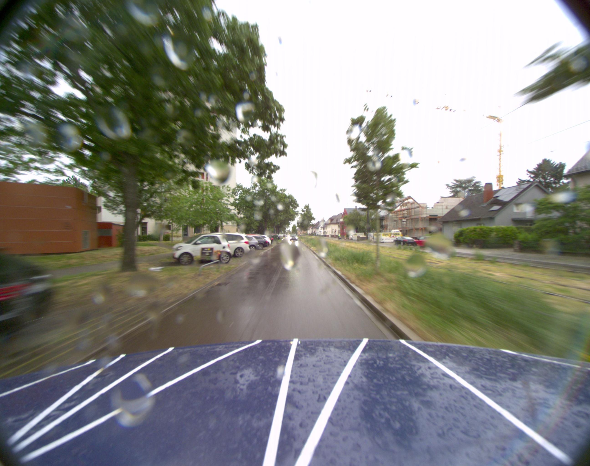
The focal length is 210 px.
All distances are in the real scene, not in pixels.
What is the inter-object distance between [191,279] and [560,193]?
2737 cm

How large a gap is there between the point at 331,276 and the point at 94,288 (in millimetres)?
7241

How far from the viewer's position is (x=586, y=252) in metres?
15.1

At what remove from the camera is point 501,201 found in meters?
26.3

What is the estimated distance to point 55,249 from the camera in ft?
33.9

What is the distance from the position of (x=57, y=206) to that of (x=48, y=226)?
1.02m

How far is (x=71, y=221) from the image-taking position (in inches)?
417

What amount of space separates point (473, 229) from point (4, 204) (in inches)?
1419

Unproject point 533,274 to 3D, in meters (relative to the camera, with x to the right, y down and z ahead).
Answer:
(10.09, 1.67, 8.81)

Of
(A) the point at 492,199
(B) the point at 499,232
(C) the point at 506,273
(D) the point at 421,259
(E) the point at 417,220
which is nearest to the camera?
(C) the point at 506,273

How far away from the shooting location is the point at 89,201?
40.7ft

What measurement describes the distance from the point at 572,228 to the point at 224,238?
24715mm

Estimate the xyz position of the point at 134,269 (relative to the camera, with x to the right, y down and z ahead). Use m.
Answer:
(-5.04, 1.08, 6.47)

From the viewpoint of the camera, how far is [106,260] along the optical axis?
1050 centimetres

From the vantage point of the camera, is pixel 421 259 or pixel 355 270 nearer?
pixel 355 270

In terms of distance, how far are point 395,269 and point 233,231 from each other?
41780 mm

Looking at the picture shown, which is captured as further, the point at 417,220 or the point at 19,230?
the point at 417,220

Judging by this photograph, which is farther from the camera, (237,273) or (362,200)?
(237,273)

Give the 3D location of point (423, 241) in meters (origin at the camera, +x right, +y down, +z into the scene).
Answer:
(15.20, 0.70, 24.83)

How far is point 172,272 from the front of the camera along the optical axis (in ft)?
24.7

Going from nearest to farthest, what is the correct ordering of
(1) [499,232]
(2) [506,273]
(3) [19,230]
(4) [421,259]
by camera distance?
1. (2) [506,273]
2. (3) [19,230]
3. (4) [421,259]
4. (1) [499,232]

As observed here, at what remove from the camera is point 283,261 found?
41.8 ft

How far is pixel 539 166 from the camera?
180 ft
